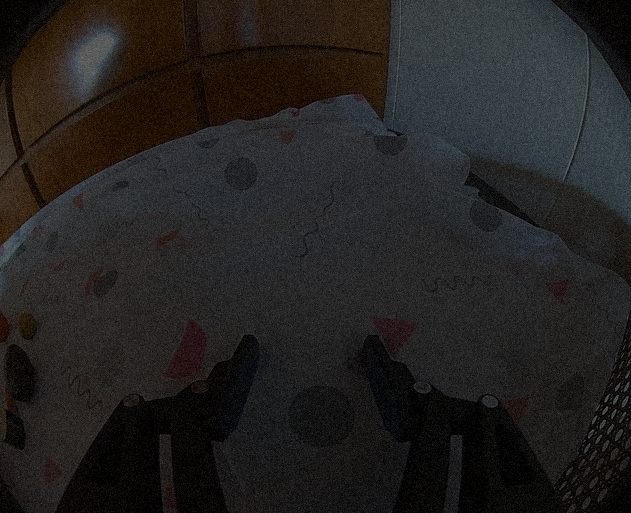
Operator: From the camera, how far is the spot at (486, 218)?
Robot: 16.1 centimeters
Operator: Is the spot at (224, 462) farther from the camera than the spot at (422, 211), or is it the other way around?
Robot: the spot at (422, 211)
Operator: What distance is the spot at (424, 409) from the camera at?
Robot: 6.3 centimeters
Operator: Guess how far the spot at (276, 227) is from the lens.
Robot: 18.6 centimeters
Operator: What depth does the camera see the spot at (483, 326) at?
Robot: 12.4 centimeters
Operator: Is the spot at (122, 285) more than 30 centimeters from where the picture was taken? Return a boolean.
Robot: false
